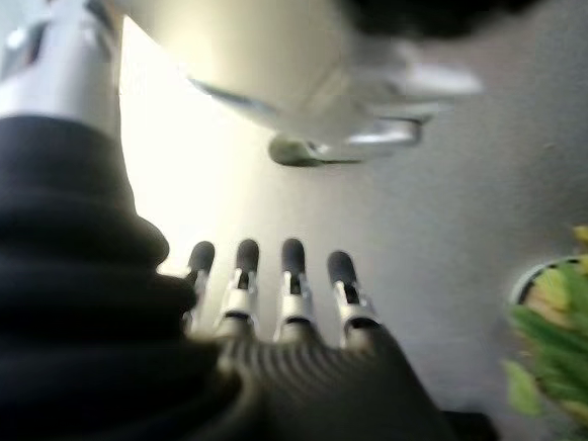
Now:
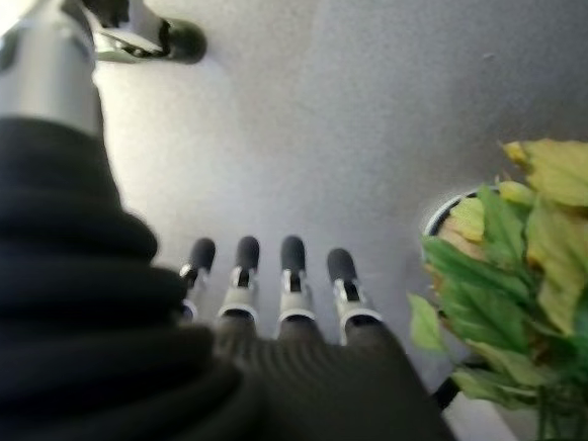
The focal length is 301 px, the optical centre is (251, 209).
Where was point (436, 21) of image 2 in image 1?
[498, 122]
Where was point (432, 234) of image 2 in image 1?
[519, 302]
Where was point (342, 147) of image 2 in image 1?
[422, 222]
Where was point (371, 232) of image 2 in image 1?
[455, 297]
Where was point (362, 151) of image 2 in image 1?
[441, 225]
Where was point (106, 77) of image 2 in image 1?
[235, 176]
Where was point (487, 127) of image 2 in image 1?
[559, 203]
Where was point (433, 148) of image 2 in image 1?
[509, 222]
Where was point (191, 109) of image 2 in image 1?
[294, 196]
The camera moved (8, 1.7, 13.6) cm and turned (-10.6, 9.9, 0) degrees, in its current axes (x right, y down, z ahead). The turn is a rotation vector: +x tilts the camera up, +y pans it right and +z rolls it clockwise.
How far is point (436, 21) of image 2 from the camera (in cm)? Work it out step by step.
Match in image 1: (498, 122)
Lens distortion: small
Corrected for the turn = (498, 122) rotated by (10.6, -9.9, 0) degrees = (434, 72)
Disparity in y = 72 - 21 = 51 px
Pixels from centre = 72 - 209 = -137 px
Depth = (focal length * move down - pixels from centre * move ahead) / disparity = (301 * 1.7 - (-137) * 13.6) / 51 = (511.7 - (-1863.2)) / 51 = 2374.9 / 51 = 46.6 cm
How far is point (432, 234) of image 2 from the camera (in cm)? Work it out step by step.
Match in image 1: (519, 302)
Lens distortion: small
Corrected for the turn = (519, 302) rotated by (10.6, -9.9, 0) degrees = (430, 236)
Disparity in x = 430 - 432 = -2 px, too small to triangulate
Depth ~ 61.7 cm
